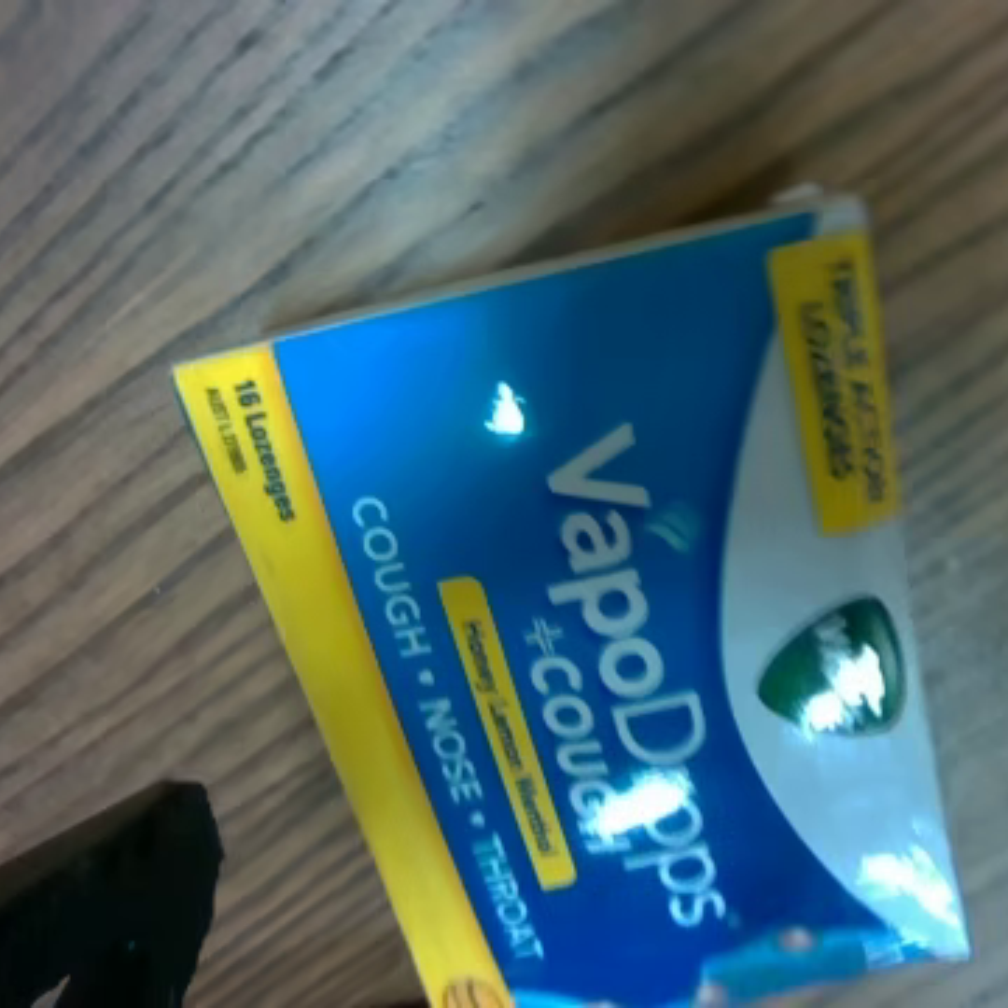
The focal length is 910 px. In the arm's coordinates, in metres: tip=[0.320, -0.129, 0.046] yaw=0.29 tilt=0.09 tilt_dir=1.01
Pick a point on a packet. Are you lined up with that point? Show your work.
Packet: at (553, 471)
Where the gripper would land: (624, 712)
Error right in the picture ~ -0.008 m
Error up in the picture ~ 0.032 m
Picture right, in the arm's axes = (cos(yaw), sin(yaw)) = (cos(0.29), sin(0.29)) = (0.958, 0.286)
Picture up, in the arm's axes = (-sin(yaw), cos(yaw)) = (-0.286, 0.958)
Move = error right * picture right + error up * picture up = -0.008 * (0.958, 0.286) + 0.032 * (-0.286, 0.958) = (-0.017, 0.028) m
New position = tip + move = (0.320, -0.129) + (-0.017, 0.028) = (0.303, -0.101) m
Distance to move = sqrt((-0.017)**2 + 0.028**2) = 0.033 m
Lined up (within 0.02 m)? 0.033 >= 0.02, so no
